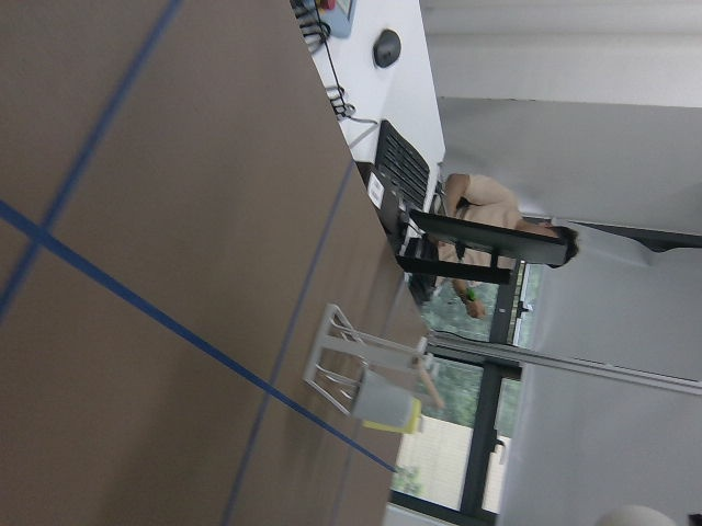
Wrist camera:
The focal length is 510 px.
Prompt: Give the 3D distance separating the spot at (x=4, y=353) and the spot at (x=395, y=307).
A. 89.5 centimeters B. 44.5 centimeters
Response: A. 89.5 centimeters

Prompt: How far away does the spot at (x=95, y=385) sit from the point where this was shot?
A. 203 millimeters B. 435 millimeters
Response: B. 435 millimeters

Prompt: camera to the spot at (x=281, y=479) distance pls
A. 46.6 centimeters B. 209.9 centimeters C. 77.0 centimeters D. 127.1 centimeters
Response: C. 77.0 centimeters

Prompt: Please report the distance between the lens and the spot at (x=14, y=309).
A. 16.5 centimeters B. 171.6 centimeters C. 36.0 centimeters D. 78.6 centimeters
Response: C. 36.0 centimeters

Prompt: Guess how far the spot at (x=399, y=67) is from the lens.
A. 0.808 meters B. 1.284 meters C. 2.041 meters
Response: B. 1.284 meters

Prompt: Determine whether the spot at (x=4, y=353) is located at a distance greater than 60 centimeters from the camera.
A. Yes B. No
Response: B. No

